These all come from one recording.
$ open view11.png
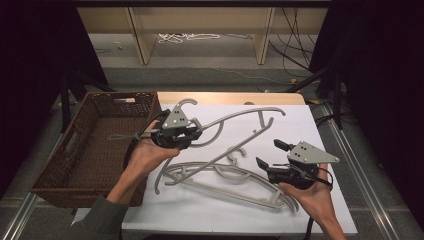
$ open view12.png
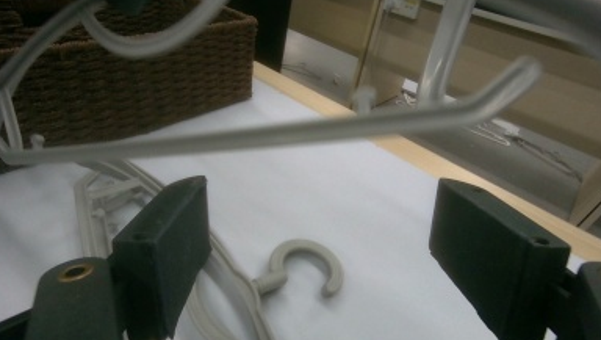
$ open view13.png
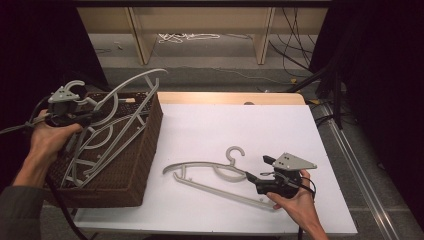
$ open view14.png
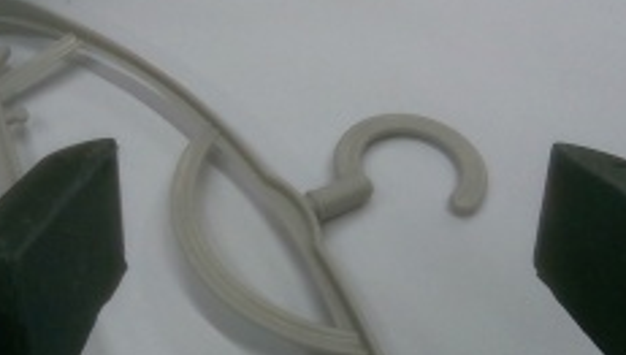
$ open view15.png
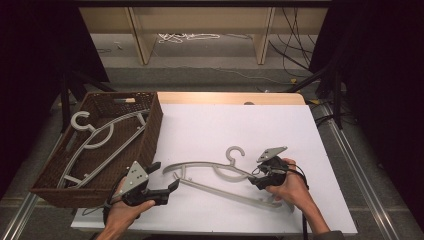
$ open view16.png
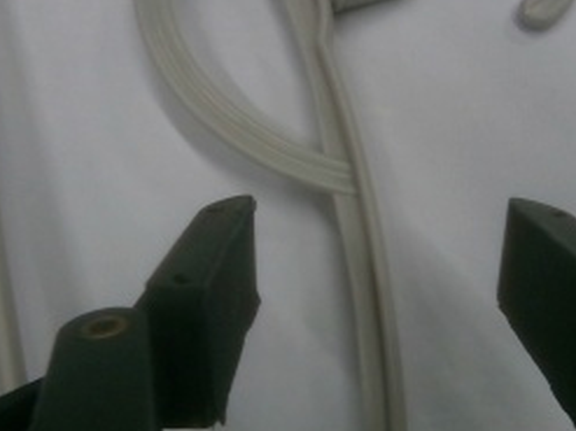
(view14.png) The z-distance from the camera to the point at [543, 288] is 22.2 centimetres.
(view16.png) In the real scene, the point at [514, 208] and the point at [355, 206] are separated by 4.3 centimetres, point to point.
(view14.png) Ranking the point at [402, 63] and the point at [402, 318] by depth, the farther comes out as the point at [402, 63].
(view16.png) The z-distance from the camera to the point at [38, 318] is 13.0 centimetres.
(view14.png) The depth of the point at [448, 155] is 26.2 centimetres.
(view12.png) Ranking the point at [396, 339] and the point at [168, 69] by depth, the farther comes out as the point at [168, 69].
